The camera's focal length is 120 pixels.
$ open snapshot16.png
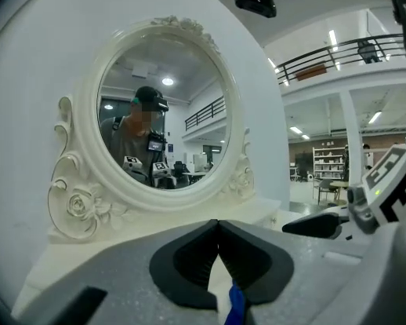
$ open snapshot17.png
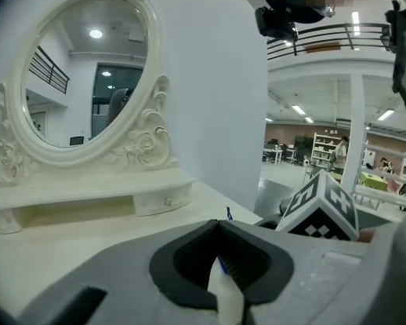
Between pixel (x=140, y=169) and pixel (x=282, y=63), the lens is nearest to pixel (x=140, y=169).
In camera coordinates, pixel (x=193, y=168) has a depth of 53 cm.
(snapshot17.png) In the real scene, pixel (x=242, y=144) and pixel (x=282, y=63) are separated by 266 cm, point to point.
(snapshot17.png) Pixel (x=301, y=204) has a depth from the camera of 9 cm.
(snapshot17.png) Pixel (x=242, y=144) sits 67 cm from the camera.
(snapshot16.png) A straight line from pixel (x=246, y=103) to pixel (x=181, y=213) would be 60 cm long.
